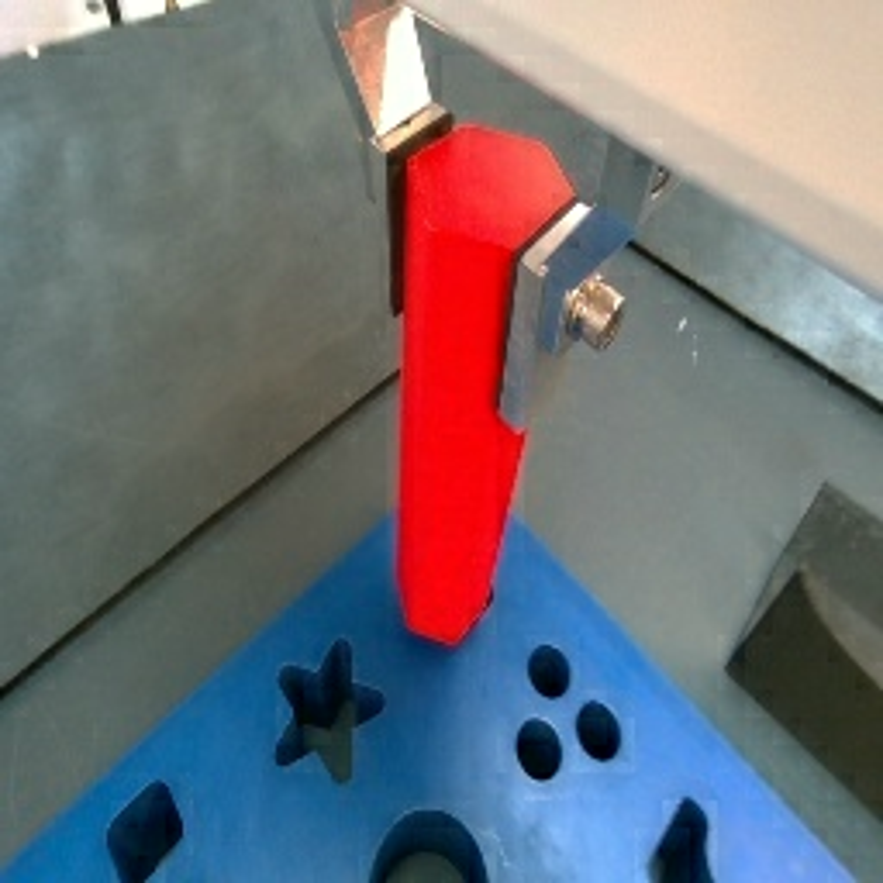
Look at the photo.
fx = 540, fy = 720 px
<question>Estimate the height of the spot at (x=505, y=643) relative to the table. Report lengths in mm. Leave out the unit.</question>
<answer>49</answer>
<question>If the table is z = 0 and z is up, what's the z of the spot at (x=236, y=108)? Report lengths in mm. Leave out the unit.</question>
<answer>127</answer>
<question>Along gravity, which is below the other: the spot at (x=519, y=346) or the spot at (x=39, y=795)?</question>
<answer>spot at (x=39, y=795)</answer>
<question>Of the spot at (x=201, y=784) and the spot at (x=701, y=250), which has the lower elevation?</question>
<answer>spot at (x=701, y=250)</answer>
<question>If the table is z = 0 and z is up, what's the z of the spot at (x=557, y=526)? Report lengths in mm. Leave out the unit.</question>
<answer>0</answer>
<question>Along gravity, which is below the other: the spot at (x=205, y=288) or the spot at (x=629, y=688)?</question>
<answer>spot at (x=629, y=688)</answer>
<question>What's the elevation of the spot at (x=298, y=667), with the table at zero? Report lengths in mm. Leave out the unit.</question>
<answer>48</answer>
